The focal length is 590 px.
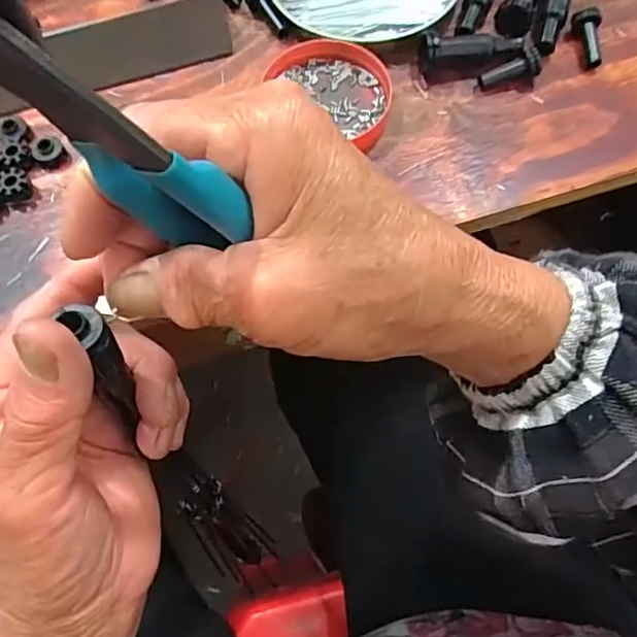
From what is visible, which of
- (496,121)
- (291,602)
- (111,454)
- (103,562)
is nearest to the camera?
(103,562)

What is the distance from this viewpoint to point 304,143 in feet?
0.49

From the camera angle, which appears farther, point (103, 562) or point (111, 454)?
point (111, 454)

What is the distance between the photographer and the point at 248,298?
15.5 centimetres

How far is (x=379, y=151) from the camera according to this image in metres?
0.37

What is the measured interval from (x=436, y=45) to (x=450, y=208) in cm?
10.8

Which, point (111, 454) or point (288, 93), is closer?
point (288, 93)

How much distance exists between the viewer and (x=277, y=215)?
155 millimetres

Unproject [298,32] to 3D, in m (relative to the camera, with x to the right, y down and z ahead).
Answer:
(-0.014, -0.195, 0.400)

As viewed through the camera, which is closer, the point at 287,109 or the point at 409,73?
the point at 287,109

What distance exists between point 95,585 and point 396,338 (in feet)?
0.44

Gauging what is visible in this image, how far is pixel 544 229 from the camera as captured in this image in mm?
1228

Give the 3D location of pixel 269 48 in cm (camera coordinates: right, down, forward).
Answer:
(-3.3, -18.4, 40.1)

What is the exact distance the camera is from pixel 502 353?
18.4cm

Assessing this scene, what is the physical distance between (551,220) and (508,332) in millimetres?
1146

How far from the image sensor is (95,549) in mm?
196

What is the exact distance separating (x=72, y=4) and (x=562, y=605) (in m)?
0.57

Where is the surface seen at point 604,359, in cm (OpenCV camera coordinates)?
(8.9, 1.3, 18.3)

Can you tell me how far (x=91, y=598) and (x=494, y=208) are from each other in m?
0.28

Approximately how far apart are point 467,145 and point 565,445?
0.23 meters

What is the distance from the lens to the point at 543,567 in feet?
1.49

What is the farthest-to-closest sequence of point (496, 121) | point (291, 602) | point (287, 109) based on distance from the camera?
point (291, 602) → point (496, 121) → point (287, 109)

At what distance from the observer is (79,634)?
203 mm
